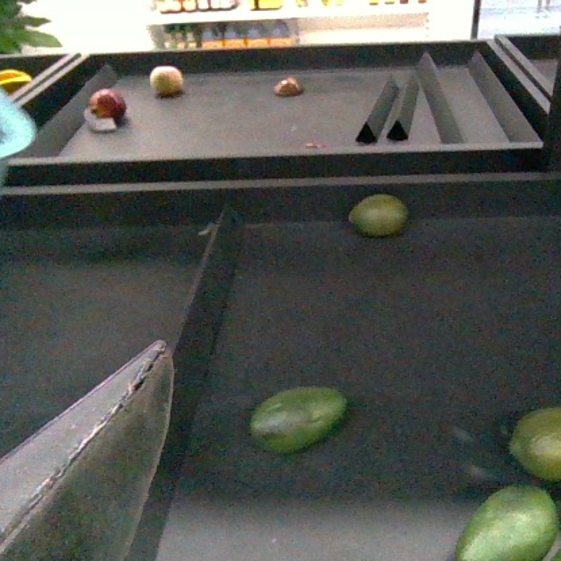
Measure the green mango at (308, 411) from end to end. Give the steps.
Physical span: about 9.7 cm
Endpoints: (255, 438), (342, 395)
Apparent span = sqrt((342 - 255)^2 + (438 - 395)^2) = 97 px
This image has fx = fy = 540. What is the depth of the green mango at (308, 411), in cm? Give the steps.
Distance from the camera = focal length * physical span / apparent span = 540 * 9.7 / 97 = 54.0 cm
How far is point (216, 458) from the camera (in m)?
0.54
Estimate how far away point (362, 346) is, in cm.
67.1
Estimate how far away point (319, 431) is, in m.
0.53
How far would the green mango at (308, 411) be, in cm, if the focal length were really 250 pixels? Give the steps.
Distance from the camera = focal length * physical span / apparent span = 250 * 9.7 / 97 = 25.0 cm
